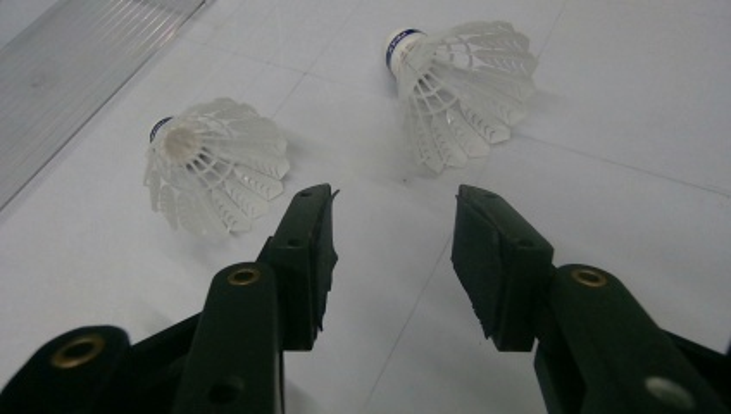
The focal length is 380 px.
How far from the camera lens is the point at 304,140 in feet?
0.663

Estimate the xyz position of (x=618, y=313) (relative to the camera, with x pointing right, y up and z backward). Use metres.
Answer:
(0.042, -0.018, -0.062)

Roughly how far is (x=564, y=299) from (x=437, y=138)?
129 millimetres

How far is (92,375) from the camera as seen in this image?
0.174ft

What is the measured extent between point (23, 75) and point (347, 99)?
0.262m

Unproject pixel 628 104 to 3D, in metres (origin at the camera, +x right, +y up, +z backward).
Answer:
(0.125, 0.049, -0.175)

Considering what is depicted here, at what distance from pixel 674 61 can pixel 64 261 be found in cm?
32.7

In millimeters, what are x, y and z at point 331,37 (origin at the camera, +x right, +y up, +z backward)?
(-20, 108, -237)

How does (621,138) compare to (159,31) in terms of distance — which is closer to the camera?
(621,138)

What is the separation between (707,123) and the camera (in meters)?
0.164

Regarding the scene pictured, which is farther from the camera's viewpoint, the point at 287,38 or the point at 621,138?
the point at 287,38

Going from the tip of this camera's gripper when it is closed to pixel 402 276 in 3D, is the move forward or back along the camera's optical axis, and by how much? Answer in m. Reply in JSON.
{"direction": "forward", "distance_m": 0.046}

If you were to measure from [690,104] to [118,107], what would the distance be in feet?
1.052

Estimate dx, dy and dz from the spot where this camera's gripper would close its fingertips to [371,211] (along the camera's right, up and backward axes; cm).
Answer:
(-0.5, 0.7, -6.3)

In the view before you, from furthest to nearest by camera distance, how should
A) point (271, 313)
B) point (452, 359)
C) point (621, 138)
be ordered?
point (621, 138) > point (452, 359) > point (271, 313)

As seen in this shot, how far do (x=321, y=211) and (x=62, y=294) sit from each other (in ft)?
0.580

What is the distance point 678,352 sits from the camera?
0.178 feet

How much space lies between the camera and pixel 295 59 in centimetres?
23.4

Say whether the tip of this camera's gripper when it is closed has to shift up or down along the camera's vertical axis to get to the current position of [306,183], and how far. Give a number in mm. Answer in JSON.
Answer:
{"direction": "up", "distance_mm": 20}

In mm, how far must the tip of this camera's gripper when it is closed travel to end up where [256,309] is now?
56

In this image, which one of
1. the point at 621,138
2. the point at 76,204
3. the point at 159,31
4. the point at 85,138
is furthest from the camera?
the point at 159,31

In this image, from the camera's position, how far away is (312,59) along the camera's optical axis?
231mm

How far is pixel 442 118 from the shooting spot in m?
0.191

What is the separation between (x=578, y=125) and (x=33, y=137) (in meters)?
0.329

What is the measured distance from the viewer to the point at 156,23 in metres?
0.281

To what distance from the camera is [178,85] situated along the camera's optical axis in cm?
24.4

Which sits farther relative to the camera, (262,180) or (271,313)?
(262,180)
